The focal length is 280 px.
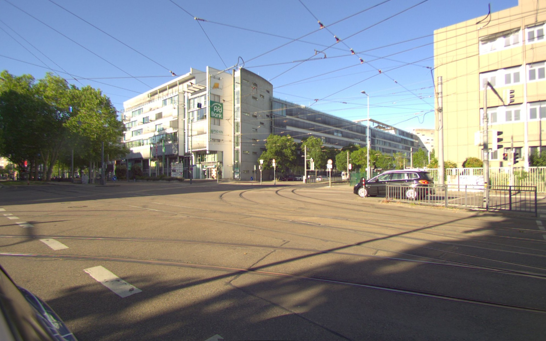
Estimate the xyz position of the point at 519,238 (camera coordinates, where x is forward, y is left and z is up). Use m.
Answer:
(6.78, -5.98, -1.61)

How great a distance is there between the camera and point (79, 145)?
44931 millimetres

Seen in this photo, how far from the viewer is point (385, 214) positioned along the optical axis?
10927mm

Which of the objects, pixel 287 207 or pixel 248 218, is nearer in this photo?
pixel 248 218

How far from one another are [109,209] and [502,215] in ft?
53.9

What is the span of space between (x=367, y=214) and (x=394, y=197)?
4.54 metres

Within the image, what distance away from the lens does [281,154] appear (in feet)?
210

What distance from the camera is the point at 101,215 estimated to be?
1203 cm

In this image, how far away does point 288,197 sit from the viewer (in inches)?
794

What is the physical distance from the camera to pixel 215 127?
211 feet

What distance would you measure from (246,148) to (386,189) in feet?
172

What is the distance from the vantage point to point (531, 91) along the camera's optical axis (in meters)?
34.1

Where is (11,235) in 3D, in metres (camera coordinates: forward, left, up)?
(7.96, 7.23, -1.80)

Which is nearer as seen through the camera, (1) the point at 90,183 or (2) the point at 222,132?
(1) the point at 90,183

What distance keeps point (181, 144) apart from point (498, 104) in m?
64.8

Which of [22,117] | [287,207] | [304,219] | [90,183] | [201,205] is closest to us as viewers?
[304,219]

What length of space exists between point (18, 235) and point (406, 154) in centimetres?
5141

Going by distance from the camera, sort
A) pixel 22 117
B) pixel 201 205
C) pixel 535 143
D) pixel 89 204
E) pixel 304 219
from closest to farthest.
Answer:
pixel 304 219, pixel 201 205, pixel 89 204, pixel 535 143, pixel 22 117

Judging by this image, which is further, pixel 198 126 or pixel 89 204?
pixel 198 126

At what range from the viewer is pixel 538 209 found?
1101 cm

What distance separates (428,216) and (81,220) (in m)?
12.7

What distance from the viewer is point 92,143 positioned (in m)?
45.1

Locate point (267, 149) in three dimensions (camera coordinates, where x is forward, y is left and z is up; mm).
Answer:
(62373, 297, 4410)
